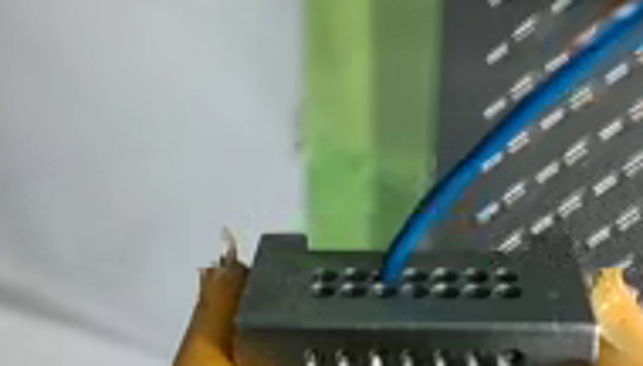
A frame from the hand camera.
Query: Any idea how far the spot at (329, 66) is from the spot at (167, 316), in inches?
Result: 5.9 in
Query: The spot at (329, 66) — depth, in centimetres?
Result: 36.5 cm
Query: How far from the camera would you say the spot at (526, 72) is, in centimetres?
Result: 33.3 cm
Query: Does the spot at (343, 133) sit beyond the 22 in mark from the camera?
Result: no
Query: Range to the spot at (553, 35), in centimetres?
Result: 32.4 cm
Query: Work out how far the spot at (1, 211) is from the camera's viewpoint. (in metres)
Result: 0.480 m
